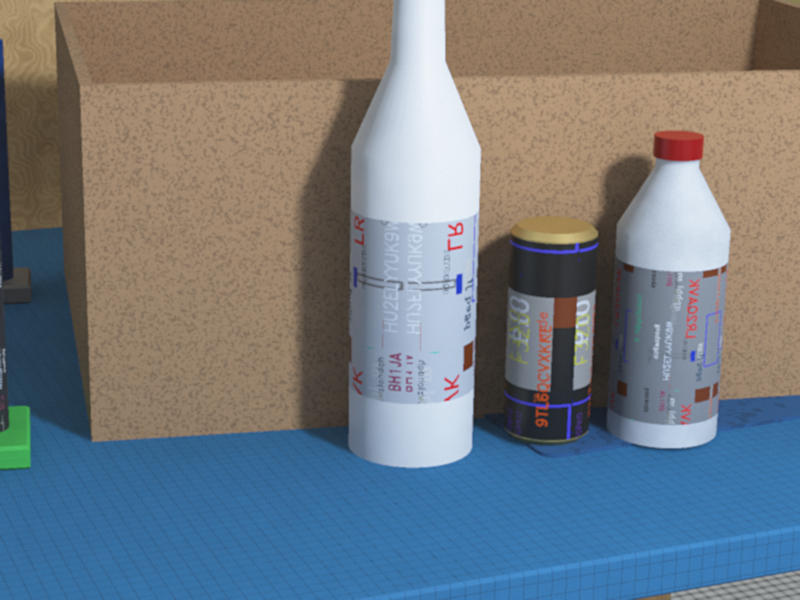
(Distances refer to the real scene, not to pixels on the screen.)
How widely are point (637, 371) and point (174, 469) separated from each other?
0.286 metres

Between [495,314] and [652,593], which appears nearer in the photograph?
[652,593]

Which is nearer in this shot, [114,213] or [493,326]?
[114,213]

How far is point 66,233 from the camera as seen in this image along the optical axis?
1.379 meters

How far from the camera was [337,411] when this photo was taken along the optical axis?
1.132 metres

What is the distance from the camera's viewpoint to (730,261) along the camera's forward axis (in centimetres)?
116.3

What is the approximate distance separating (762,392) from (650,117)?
0.208 m

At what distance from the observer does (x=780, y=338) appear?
1186 millimetres

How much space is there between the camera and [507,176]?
43.81 inches

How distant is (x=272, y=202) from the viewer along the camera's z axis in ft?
3.558

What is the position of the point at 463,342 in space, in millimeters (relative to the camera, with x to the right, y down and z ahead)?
(38, 25, 1063)

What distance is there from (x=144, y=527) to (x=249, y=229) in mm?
204

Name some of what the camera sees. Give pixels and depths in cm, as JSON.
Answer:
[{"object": "can", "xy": [550, 329], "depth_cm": 107.6}]

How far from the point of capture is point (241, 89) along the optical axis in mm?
1061

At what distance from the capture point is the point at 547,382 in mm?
1086

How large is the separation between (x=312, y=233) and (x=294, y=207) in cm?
2.0

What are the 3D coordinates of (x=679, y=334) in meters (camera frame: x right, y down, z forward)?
(0.168, 0.021, 1.081)
